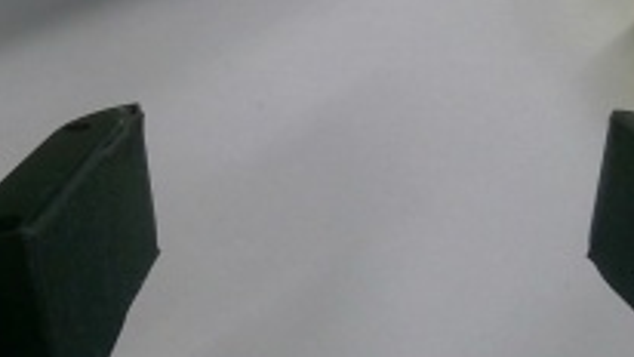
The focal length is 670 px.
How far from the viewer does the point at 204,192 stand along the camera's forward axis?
7.21 inches

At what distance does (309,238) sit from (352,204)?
0.017 meters

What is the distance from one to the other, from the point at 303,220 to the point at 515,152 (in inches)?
2.87

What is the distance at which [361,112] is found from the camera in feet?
0.670

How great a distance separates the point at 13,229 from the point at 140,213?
0.094ft

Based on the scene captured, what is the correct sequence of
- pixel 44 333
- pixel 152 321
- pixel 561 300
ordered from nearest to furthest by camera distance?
1. pixel 44 333
2. pixel 152 321
3. pixel 561 300

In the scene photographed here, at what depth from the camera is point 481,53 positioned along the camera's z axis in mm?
223

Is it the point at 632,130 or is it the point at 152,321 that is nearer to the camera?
the point at 632,130

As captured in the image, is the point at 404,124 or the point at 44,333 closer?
the point at 44,333

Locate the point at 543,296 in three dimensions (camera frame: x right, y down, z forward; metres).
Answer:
(0.065, 0.034, 0.190)

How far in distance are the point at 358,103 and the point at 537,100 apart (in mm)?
62

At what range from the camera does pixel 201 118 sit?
19.3 cm

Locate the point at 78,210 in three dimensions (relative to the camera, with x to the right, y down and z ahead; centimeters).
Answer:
(-2.9, 0.4, 8.2)

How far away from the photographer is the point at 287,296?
17.5 cm

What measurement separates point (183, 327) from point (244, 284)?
1.9 cm

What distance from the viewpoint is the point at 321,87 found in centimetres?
20.5

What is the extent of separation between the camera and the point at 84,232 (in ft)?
0.277

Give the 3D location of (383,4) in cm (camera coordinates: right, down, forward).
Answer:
(2.2, -5.8, 22.4)

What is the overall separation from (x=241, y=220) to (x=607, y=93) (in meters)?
0.134

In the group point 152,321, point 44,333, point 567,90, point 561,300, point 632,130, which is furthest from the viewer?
point 567,90

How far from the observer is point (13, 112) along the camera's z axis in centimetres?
18.2

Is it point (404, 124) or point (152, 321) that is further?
point (404, 124)

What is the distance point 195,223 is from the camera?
17.9 centimetres
